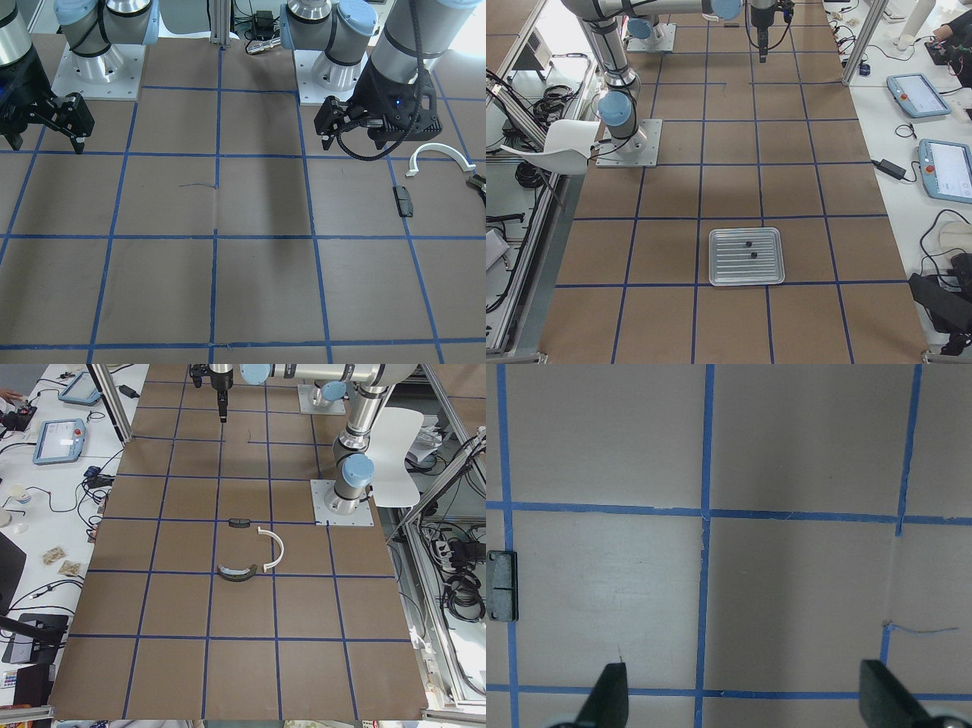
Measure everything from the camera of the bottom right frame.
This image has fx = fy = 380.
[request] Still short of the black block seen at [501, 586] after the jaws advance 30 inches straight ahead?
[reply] No
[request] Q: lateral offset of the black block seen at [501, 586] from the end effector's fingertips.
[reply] From here, 0.273 metres to the left.
